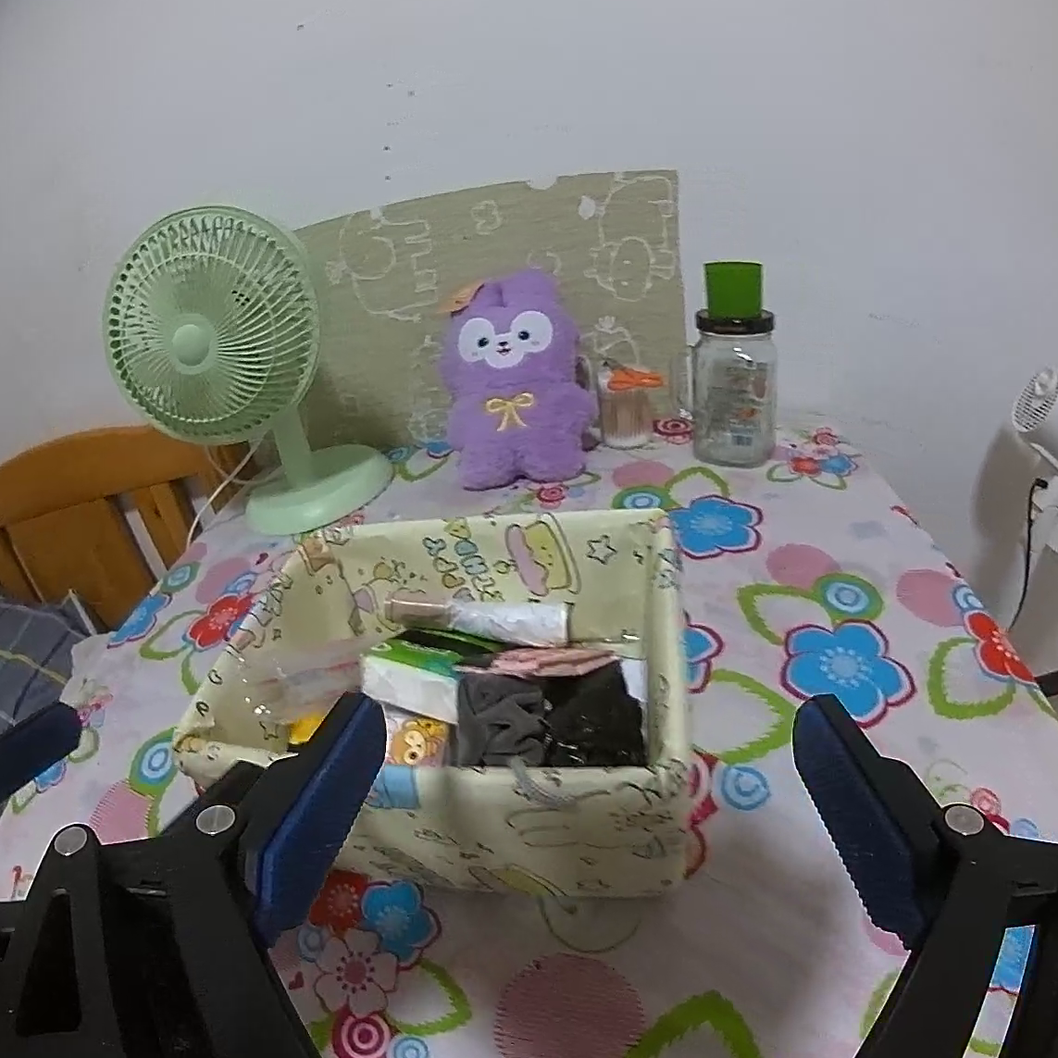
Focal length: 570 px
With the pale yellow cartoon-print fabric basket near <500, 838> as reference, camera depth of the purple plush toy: farther.
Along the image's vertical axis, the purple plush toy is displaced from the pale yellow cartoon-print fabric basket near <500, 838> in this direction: up.
